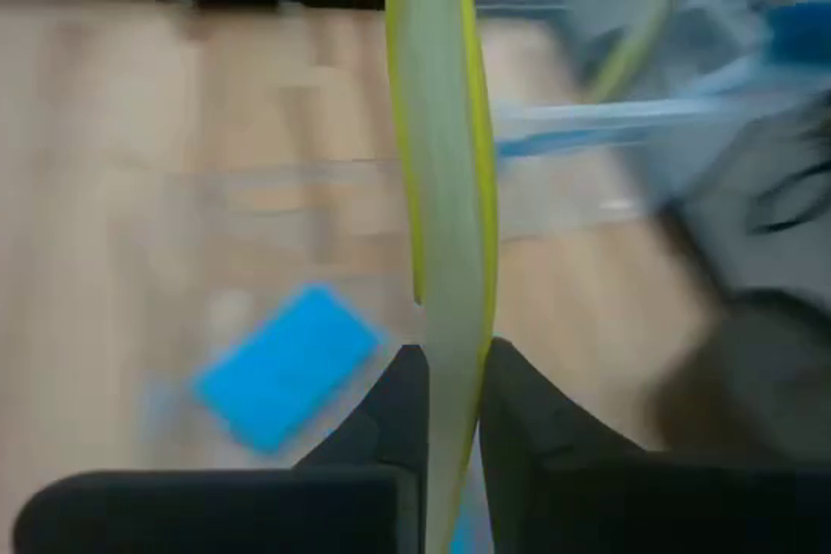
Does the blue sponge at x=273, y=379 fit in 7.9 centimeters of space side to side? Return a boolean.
true
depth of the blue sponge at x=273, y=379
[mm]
298 millimeters
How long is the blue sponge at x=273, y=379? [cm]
10.0 centimeters
